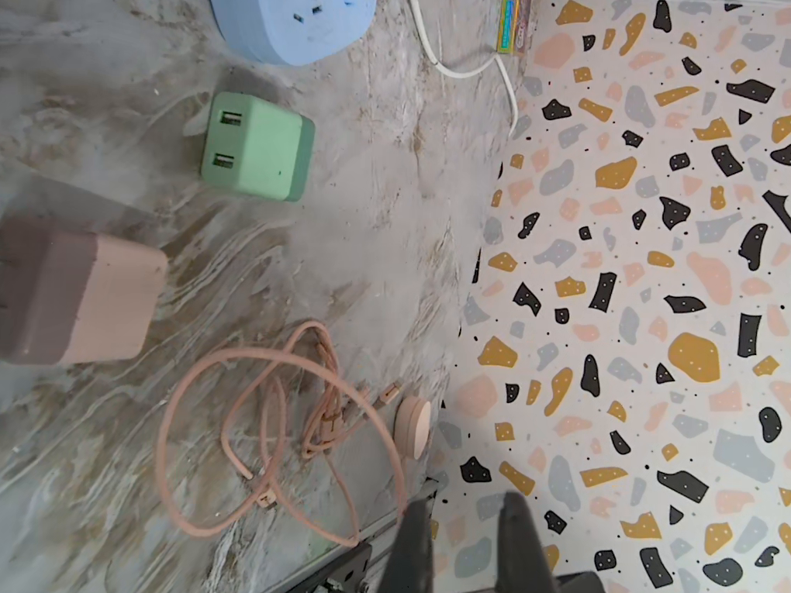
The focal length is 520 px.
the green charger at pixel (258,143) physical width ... 4.7 cm
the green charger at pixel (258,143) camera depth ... 23.2 cm
